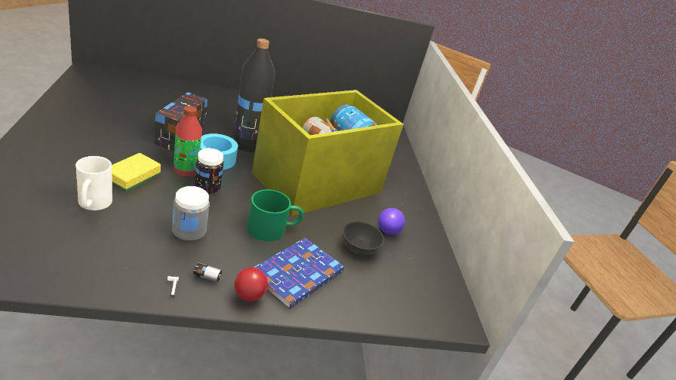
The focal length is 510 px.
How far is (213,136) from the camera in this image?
4.527ft

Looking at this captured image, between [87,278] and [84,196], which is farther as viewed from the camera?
[84,196]

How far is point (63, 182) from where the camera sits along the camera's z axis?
1155 mm

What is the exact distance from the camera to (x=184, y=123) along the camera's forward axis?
3.981 ft

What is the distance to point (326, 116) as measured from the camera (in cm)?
139.4

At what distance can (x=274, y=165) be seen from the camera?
1.265m

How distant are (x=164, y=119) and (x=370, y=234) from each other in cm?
61.3

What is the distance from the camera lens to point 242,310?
971mm

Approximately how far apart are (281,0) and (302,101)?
1.589 ft

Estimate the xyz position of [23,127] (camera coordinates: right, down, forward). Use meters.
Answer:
(-0.802, -0.158, 1.293)

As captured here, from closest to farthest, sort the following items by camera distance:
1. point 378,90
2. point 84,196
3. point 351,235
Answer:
1. point 84,196
2. point 351,235
3. point 378,90

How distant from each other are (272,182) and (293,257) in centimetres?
25.8

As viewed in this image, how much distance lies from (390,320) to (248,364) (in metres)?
0.952

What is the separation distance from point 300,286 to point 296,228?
8.16 inches

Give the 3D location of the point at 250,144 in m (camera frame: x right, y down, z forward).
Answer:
(-0.246, -0.129, 1.433)

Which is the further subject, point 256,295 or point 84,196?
point 84,196

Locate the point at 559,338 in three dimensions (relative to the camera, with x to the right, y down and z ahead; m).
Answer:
(0.995, 0.670, 2.284)

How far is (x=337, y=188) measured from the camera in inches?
51.00

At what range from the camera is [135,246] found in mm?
1044

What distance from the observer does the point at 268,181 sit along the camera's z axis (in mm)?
1301

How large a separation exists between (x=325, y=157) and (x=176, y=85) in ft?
2.467

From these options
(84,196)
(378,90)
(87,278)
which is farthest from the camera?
(378,90)

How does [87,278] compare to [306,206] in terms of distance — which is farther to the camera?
[306,206]
